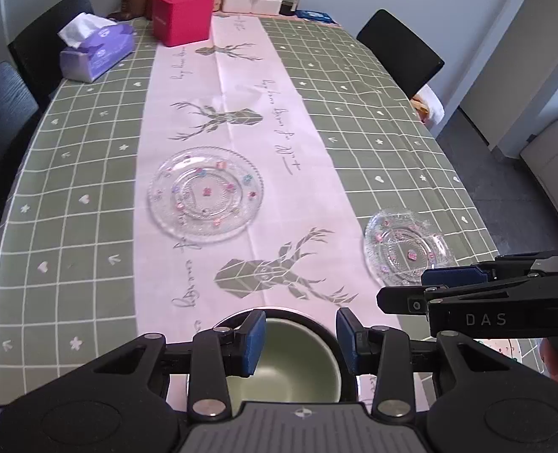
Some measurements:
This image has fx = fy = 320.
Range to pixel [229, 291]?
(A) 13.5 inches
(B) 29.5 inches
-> A
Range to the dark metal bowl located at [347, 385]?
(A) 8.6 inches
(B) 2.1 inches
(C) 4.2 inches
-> A
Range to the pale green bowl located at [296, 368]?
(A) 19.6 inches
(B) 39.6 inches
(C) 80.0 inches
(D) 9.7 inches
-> D
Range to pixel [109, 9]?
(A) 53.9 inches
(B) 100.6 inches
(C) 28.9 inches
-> C
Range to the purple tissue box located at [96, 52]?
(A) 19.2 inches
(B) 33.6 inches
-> A
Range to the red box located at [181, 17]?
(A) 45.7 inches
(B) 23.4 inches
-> B
